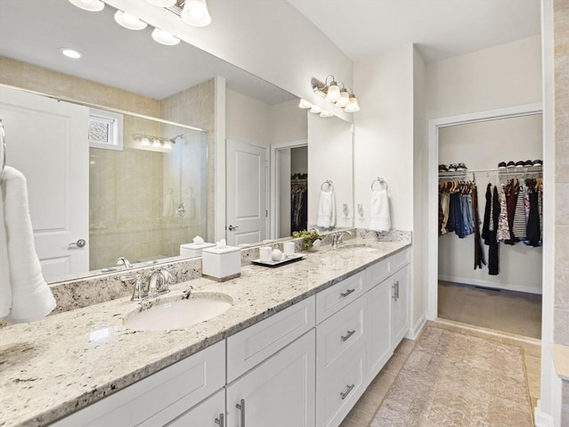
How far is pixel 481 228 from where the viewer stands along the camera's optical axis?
417cm

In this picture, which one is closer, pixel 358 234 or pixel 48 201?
pixel 48 201

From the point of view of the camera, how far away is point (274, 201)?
2158mm

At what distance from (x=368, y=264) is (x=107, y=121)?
156 centimetres

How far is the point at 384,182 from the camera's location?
291 cm

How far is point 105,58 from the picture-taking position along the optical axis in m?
1.22

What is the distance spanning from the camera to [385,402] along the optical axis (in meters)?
1.89

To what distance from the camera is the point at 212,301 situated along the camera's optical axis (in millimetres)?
1264

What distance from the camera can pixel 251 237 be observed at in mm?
1954

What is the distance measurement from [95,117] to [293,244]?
1.32 metres

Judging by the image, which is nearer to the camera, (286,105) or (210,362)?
(210,362)

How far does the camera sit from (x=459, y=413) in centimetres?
179

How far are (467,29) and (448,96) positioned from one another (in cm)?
65

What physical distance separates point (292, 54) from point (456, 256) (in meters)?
3.85

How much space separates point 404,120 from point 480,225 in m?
2.39

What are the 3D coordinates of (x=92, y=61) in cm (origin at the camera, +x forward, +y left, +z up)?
(118, 76, 61)

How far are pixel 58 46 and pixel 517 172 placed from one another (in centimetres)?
485

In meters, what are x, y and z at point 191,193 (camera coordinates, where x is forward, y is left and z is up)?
(1.57, 0.50, 0.10)

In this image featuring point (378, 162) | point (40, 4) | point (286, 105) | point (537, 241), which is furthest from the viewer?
point (537, 241)

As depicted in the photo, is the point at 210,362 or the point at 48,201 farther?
the point at 48,201

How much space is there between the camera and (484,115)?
2.87 m

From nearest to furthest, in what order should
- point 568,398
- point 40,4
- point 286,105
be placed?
1. point 40,4
2. point 568,398
3. point 286,105

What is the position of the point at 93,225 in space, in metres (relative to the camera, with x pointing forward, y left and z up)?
(1.18, 0.76, -0.05)
